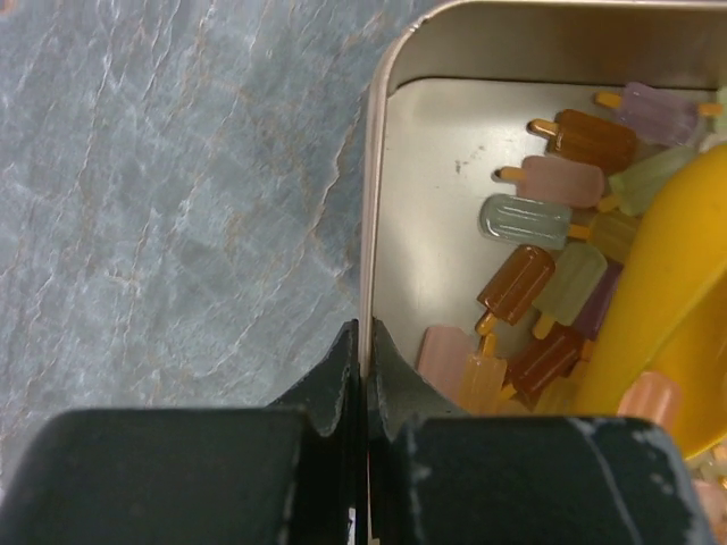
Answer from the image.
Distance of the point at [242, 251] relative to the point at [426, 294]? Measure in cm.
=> approx. 9.4 cm
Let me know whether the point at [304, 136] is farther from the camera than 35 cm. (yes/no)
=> no
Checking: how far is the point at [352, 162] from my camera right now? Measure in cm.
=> approx. 19.4 cm
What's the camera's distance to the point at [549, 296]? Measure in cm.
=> approx. 17.8 cm
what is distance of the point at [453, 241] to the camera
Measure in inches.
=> approx. 7.0 in
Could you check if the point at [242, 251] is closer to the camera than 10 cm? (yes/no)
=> no
